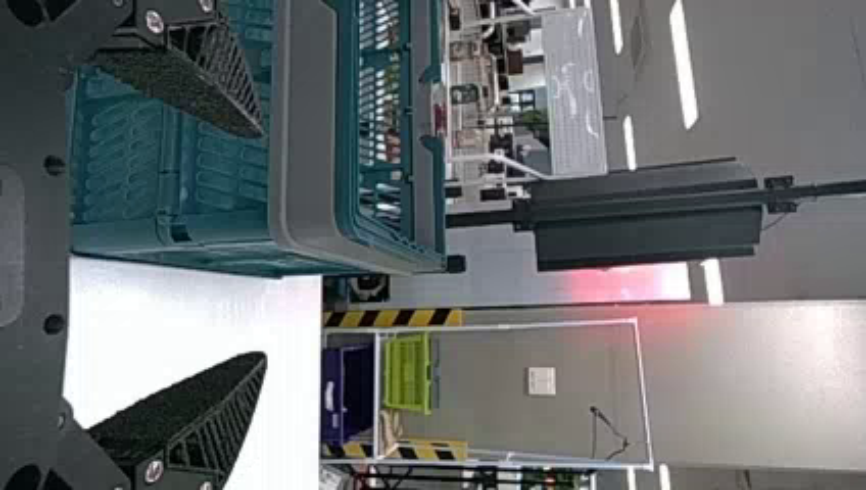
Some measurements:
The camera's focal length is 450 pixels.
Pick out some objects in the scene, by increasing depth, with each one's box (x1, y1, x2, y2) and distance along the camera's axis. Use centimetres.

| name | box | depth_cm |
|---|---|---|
| teal plastic crate | [69, 0, 443, 276] | 32.0 |
| whiteboard | [65, 259, 321, 490] | 39.5 |
| lime green plastic crate | [384, 333, 431, 414] | 195.5 |
| purple plastic bin | [321, 345, 374, 445] | 205.1 |

